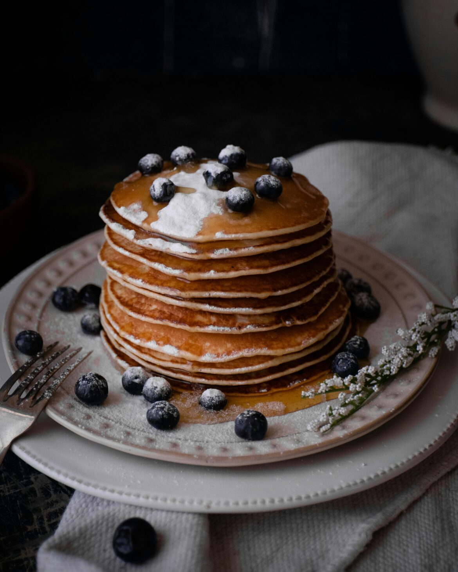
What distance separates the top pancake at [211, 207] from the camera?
42.0 cm

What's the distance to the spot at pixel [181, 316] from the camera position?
42.7 cm

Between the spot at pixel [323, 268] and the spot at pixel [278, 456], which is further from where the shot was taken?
The spot at pixel [323, 268]

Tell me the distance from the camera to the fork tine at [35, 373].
42.6 cm

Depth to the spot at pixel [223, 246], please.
41.1 cm

